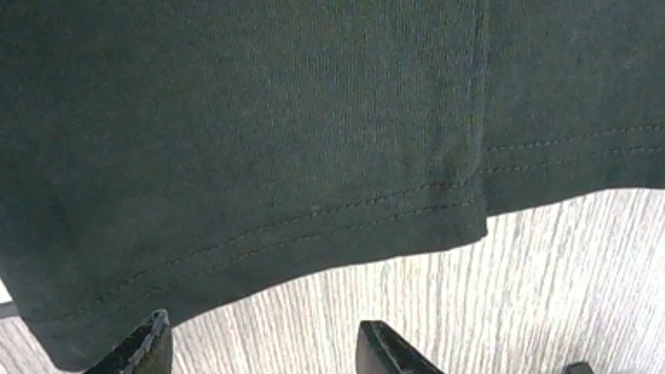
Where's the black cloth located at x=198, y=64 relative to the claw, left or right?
Left for the black cloth located at x=198, y=64.
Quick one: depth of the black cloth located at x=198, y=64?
Its depth is about 157mm.
